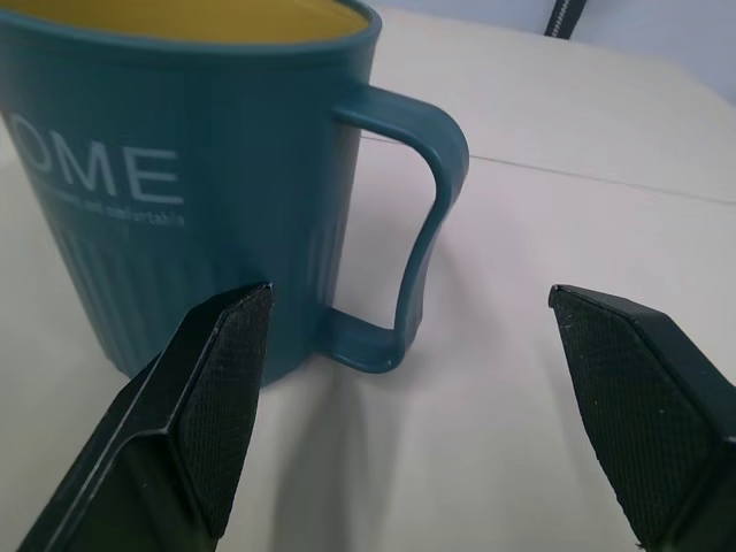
**Figure out whether the spot at pixel (223, 283) or the spot at pixel (278, 424) is nearer the camera.**
the spot at pixel (223, 283)

**Quick one: depth of the spot at pixel (505, 365) in mm?**
149 mm

**Which sits closer to the camera, the spot at pixel (554, 289) or the spot at pixel (468, 447), in this frame?**
the spot at pixel (554, 289)

**Checking: how far is the spot at pixel (468, 447) from the spot at pixel (373, 332) in mm?**
43 mm

**What's the z-distance of the spot at pixel (357, 368) from the camera in mm?**
135 mm

**How far back from the lens is the spot at pixel (373, 332) in mm?**
140 mm

**What is the true 3D distance from the spot at pixel (357, 368) to the spot at pixel (278, 424) in mm?**
27 mm

